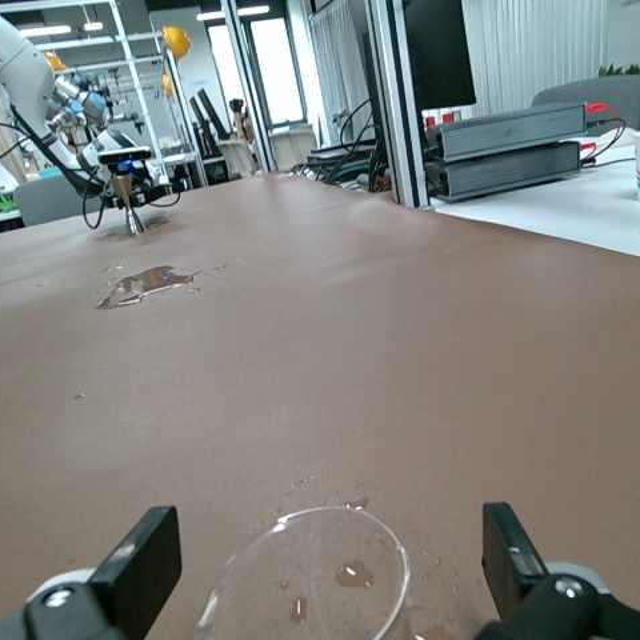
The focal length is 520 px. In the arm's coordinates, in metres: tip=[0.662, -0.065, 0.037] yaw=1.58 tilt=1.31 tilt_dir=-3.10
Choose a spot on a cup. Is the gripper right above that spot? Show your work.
Cup: at (327, 576)
Spot straight below the gripper: (358, 617)
Offset right in the image ~ -0.012 m
Offset up in the image ~ 0.020 m
Image right, in the arm's axes = (cos(yaw), sin(yaw)) = (cos(1.58), sin(1.58)) = (-0.009, 1.000)
Image up, in the arm's axes = (-sin(yaw), cos(yaw)) = (-1.000, -0.009)
Move = offset right * image right + offset up * image up = -0.012 * (-0.009, 1.000) + 0.020 * (-1.000, -0.009) = (-0.020, -0.012) m
Target = tip + move = (0.662, -0.065) + (-0.020, -0.012) = (0.642, -0.077) m
Length of the move = sqrt((-0.020)**2 + (-0.012)**2) = 0.023 m
Lined up (within 0.02 m)? 0.023 >= 0.02, so no
